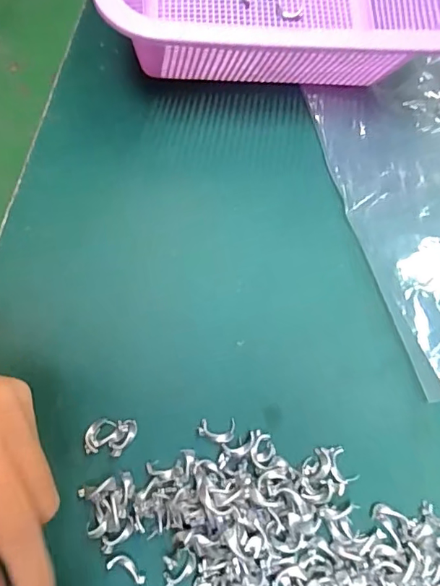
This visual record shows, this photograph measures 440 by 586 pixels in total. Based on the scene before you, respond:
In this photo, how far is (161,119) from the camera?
312 mm

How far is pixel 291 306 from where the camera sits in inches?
11.95

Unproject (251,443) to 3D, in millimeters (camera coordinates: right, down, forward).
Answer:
(13, 78, 274)

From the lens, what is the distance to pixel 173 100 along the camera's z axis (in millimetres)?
316

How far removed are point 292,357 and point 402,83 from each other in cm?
20.1

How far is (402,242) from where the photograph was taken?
0.298 m

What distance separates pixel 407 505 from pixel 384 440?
0.032 meters

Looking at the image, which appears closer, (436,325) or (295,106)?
(436,325)

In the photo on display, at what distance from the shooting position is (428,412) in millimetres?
302

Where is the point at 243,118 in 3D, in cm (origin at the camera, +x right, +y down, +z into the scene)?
(1.4, -12.0, 32.5)

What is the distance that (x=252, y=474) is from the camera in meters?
0.272

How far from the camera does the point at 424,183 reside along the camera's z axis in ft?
1.006

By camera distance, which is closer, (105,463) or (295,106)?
(105,463)

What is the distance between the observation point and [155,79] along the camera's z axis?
0.312 metres

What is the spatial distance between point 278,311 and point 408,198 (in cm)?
10.2

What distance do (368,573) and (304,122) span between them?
10.34 inches

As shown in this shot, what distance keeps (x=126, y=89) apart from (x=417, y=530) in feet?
1.001

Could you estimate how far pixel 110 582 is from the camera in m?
0.250

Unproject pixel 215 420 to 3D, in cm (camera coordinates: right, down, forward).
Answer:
(-0.5, 6.7, 27.7)
